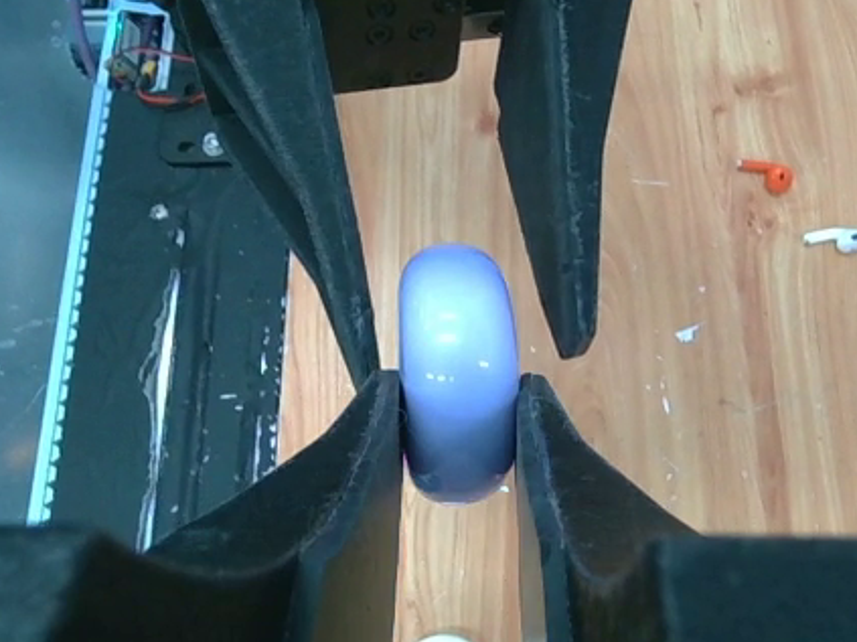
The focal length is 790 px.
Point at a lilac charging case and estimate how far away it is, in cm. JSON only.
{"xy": [456, 308], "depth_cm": 13.4}
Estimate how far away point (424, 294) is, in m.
0.138
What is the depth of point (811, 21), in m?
0.502
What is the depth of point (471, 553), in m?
0.408
